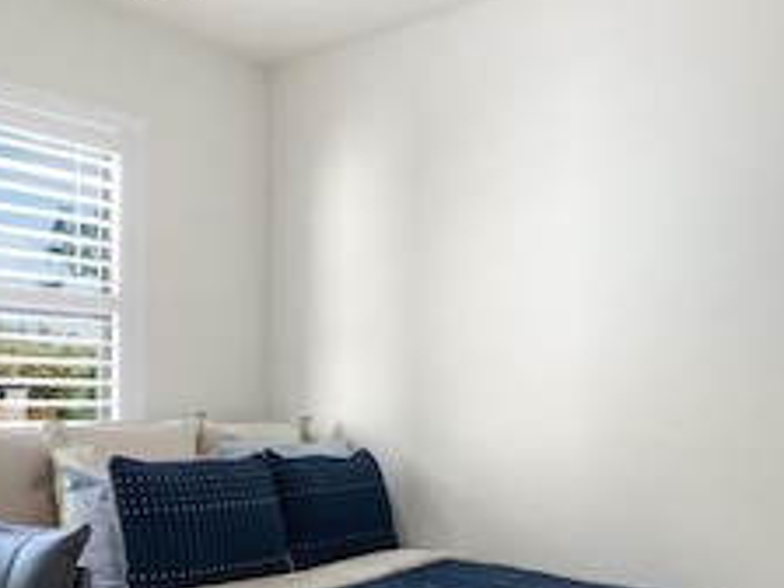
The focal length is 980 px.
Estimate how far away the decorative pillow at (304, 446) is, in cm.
380.9
